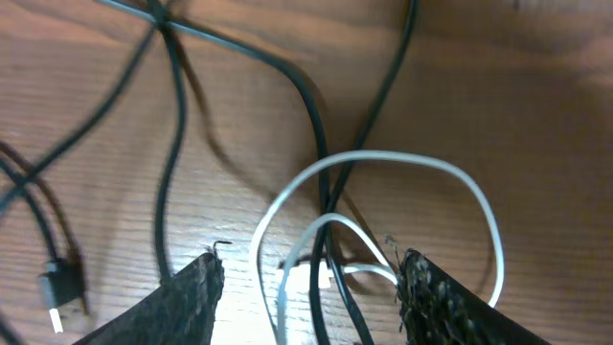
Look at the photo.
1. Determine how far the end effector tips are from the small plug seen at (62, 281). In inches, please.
I'd put it at 5.6 inches.
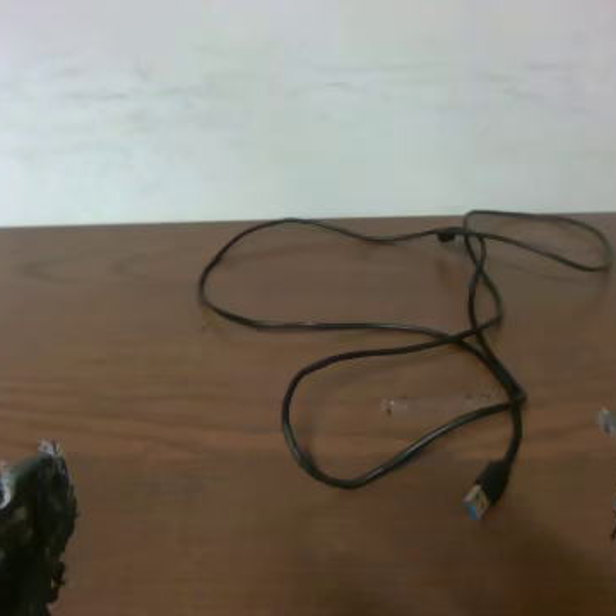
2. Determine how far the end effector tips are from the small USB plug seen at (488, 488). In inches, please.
I'd put it at 8.6 inches.
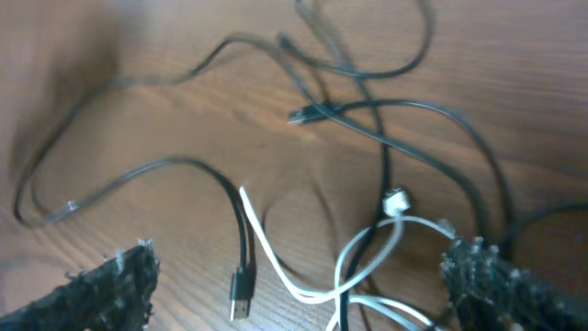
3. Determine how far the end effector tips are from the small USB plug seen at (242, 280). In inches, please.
I'd put it at 5.4 inches.
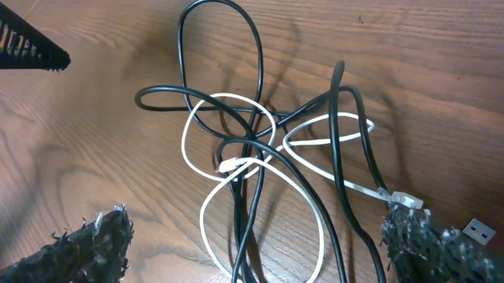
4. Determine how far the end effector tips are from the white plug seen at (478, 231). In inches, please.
I'd put it at 6.3 inches.
